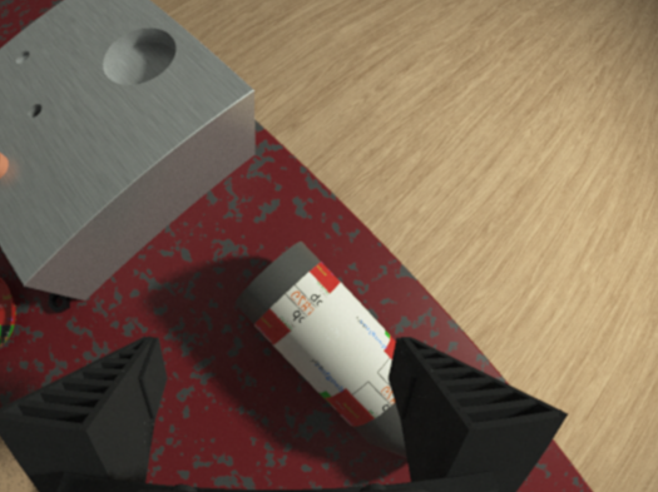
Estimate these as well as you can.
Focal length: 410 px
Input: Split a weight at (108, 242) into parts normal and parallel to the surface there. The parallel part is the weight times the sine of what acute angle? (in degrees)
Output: about 90°
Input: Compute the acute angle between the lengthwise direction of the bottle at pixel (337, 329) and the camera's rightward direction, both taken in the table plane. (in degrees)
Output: about 46°
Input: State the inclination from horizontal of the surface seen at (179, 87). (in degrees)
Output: about 0°
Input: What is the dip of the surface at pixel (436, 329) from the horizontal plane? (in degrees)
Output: about 0°
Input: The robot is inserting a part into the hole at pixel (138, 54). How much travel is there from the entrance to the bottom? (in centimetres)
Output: about 1.3 cm
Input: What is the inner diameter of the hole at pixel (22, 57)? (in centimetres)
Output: about 0.9 cm
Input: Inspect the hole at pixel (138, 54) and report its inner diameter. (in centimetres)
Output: about 4.0 cm
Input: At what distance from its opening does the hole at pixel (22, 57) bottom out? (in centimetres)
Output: about 0.4 cm
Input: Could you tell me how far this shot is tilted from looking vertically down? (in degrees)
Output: about 16°
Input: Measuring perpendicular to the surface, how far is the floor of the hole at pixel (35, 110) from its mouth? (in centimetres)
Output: about 0.7 cm
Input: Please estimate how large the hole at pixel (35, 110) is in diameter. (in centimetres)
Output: about 0.8 cm
